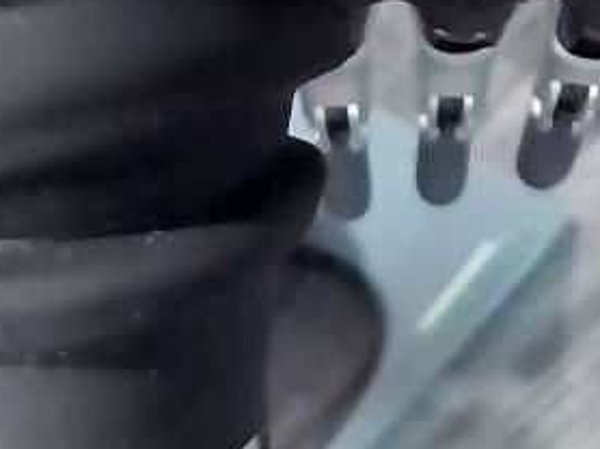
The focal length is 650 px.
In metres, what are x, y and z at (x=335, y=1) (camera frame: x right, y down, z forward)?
(0.004, -0.021, 0.062)

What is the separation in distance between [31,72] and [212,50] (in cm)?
1.2

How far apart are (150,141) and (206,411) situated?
0.091ft

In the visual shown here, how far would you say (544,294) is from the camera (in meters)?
0.630

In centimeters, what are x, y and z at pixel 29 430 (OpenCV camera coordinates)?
(-2.4, 1.8, 6.2)

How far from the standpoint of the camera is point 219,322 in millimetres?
62

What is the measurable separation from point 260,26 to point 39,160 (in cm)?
1.9

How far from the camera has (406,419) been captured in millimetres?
726

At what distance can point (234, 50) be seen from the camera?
0.172 ft

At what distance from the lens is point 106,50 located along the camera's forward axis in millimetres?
49

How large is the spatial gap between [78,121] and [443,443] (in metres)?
0.713

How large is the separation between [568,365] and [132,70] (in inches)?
25.35

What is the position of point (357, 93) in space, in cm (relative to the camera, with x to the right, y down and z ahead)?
(1.2, -2.7, 13.9)

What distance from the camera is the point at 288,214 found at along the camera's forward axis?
6.3cm

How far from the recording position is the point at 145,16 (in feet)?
0.160

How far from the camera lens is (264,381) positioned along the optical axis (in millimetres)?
73

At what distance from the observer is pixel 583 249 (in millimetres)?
608
